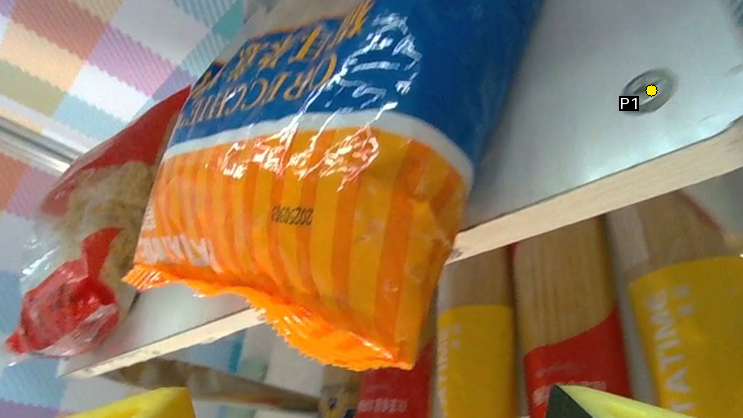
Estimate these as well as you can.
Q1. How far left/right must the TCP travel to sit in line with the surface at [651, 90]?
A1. Right: 6.8 cm.

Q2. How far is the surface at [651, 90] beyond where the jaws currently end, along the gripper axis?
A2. About 5.4 cm.

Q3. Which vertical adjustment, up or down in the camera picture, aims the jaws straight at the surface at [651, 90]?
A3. Up.

